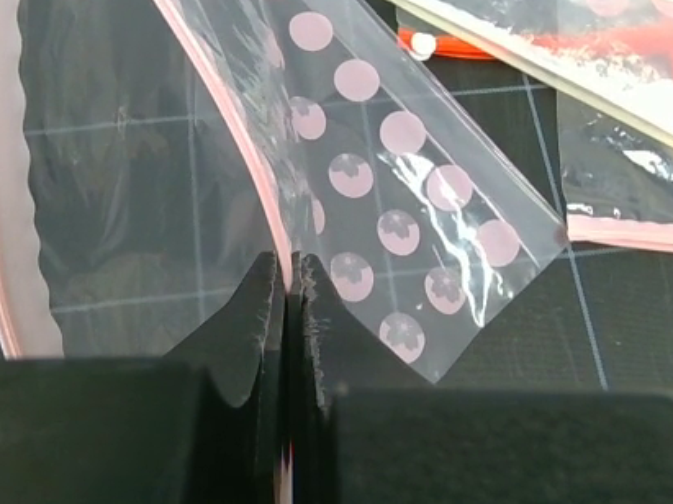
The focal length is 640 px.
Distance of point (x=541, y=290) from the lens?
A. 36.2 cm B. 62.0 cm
A.

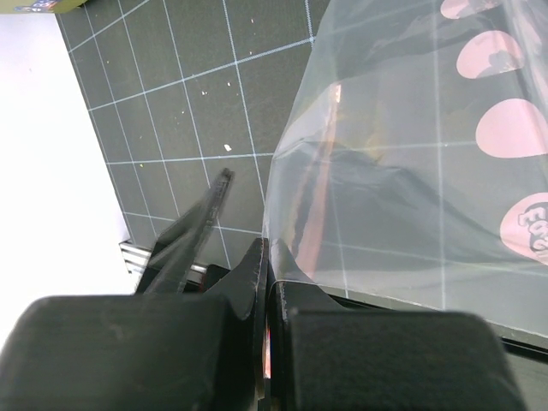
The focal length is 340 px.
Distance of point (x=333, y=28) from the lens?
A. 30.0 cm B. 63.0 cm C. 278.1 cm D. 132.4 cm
A.

